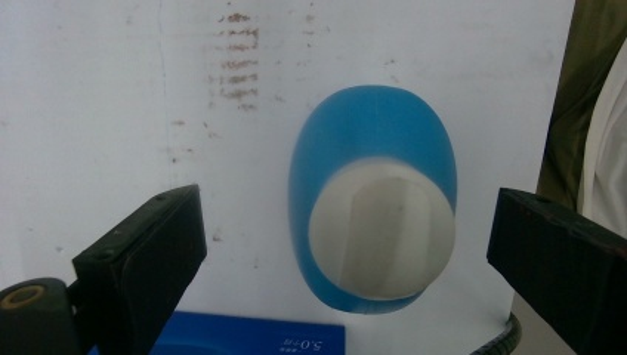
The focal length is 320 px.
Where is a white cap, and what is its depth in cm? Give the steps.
Pixel: (380, 225)
Edge pixels: (318, 198), (447, 262)
Size in the image = √((447 - 318)² + (262 - 198)²) = 144 px
Real size ≈ 3.1 cm
Depth = focal length × real size / size in the image = 320 × 3.1 / 144 = 6.9 cm
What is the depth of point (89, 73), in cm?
25.4
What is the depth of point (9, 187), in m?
0.281
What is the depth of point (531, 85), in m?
0.232
